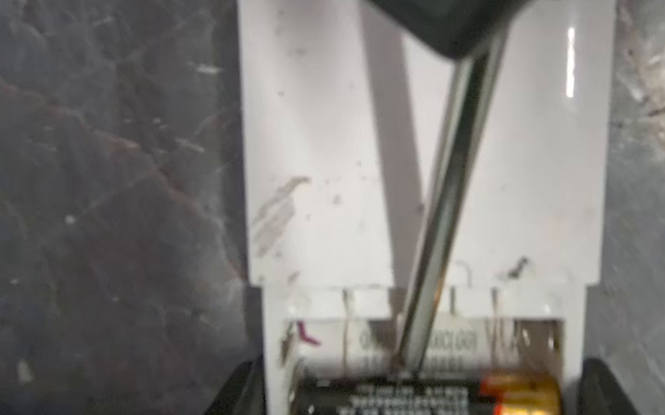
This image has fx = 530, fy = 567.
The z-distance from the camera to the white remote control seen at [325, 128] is 78 mm.
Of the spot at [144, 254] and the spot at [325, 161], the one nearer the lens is the spot at [325, 161].
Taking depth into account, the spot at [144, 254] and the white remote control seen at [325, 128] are 47 mm apart.
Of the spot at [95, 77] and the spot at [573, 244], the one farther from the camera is the spot at [95, 77].
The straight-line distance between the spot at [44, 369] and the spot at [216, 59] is 64 mm.
